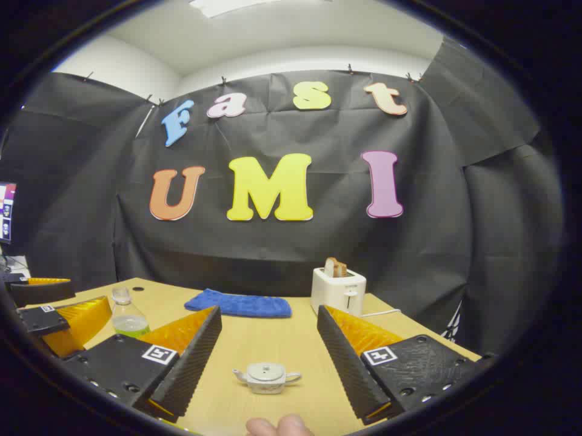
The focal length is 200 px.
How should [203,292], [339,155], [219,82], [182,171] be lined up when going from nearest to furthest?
[203,292] → [339,155] → [182,171] → [219,82]

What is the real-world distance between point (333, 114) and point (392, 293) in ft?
3.166

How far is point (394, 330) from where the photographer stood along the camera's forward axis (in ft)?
1.332

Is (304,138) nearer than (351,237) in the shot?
No

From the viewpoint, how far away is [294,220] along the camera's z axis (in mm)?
757

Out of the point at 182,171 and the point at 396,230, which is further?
the point at 182,171

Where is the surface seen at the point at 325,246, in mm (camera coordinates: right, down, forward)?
(135, 124, 729)

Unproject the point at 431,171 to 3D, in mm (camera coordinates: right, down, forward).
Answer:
(644, -242, 682)

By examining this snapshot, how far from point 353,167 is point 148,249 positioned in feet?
3.431

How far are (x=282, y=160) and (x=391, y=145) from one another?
0.496 meters

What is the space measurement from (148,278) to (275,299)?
2.228 feet

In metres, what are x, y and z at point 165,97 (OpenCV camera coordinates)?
(-0.945, -1.094, 0.985)

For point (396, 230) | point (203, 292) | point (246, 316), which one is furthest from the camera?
point (396, 230)

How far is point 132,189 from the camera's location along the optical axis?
31.74 inches

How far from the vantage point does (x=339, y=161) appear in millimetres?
763

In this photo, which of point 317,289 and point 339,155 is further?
point 339,155

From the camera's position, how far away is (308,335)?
0.436m

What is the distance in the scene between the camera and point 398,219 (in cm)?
69.7

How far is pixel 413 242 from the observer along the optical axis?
2.247ft

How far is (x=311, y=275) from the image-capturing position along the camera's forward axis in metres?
0.727

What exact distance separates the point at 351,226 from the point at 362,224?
45 millimetres

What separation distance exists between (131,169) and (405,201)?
4.764ft

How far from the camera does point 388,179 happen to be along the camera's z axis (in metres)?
0.691
